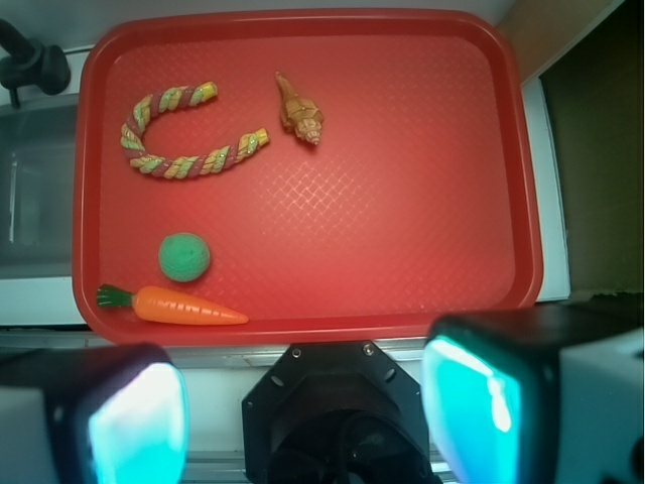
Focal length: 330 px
**Question:** Range to the ball at 183,257 (m)?
**Answer:** 0.246

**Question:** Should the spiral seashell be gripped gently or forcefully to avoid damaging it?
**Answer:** Gently

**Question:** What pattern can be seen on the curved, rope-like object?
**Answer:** It has a twisted, multicoloured striped pattern running along its length.

**Question:** Depth of the spot at 463,108 from the viewer (m)?
**Answer:** 0.302

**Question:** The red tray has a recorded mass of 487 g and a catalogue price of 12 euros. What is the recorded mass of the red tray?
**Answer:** 487 g

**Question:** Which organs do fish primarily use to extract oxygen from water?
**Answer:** Their gills

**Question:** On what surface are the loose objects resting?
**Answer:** They are resting on a red tray with a raised rim.

